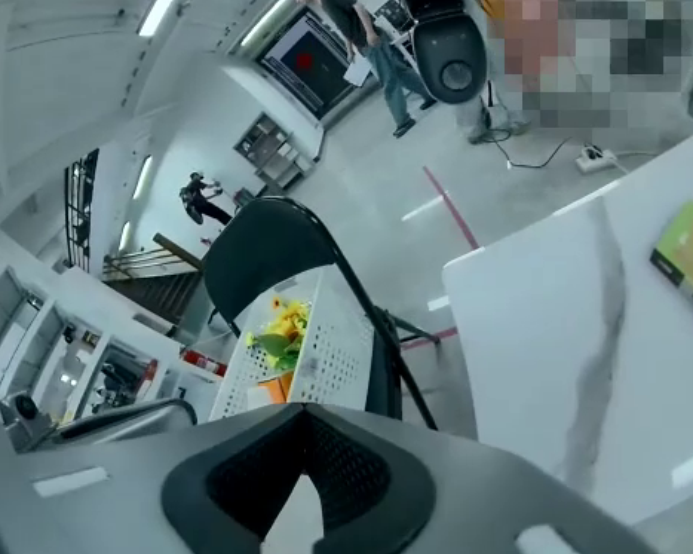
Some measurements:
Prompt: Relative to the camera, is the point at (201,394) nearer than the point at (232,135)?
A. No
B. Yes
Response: B

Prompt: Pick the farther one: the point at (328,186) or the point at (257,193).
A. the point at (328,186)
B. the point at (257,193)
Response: B

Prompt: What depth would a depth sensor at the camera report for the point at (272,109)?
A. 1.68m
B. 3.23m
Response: B

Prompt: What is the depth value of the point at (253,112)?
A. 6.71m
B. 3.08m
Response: B

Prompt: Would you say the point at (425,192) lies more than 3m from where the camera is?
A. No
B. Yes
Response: A

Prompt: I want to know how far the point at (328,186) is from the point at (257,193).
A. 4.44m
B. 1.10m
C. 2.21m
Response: C

